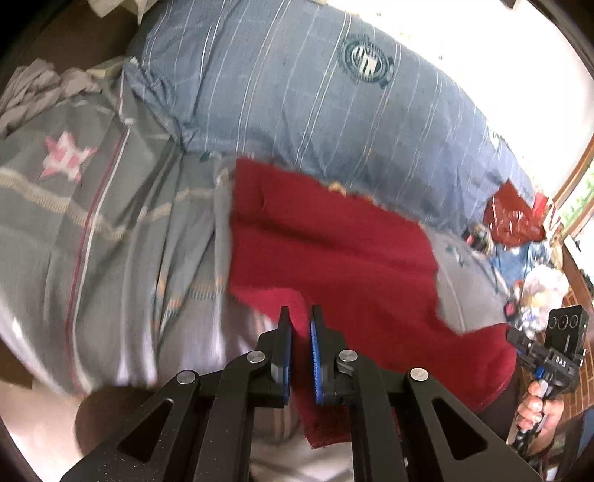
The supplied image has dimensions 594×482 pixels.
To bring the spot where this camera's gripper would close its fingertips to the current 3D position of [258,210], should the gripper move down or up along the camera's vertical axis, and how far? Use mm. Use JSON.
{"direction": "up", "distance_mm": 92}

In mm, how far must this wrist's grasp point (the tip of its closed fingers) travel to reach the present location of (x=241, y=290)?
127

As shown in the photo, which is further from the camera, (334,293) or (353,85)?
(353,85)

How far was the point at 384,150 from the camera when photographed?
0.541 m

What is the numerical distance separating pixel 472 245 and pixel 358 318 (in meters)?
0.738

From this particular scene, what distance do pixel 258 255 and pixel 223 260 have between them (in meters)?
0.048

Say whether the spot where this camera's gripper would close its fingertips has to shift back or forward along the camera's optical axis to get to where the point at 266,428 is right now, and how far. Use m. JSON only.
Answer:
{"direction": "forward", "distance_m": 0.038}

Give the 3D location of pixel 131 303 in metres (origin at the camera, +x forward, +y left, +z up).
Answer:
(0.194, 0.173, -0.056)

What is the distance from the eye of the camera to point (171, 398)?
49 mm

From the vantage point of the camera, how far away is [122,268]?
0.691ft

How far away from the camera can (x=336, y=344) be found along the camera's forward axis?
8.1 cm

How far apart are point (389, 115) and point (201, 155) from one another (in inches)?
18.62

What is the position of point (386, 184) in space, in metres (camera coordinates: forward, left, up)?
(0.594, -0.249, 0.181)

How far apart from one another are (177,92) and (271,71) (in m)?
0.211

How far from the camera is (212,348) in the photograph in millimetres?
210

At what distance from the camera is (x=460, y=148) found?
21.91 inches

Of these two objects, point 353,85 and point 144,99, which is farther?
point 353,85

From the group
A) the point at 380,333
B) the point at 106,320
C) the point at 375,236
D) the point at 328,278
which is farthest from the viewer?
the point at 375,236

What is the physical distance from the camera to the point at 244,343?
0.221 metres

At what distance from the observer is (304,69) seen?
0.406 metres

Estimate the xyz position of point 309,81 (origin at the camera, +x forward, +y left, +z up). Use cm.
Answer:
(42.5, -2.7, 38.1)

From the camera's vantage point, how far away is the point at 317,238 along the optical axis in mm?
347

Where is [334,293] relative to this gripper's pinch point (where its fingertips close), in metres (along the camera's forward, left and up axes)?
(0.151, -0.046, -0.019)

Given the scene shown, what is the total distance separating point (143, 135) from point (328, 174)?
0.431m

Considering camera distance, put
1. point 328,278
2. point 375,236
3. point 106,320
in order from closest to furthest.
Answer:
point 106,320, point 328,278, point 375,236

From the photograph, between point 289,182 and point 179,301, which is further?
point 289,182

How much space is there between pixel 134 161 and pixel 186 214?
0.127m
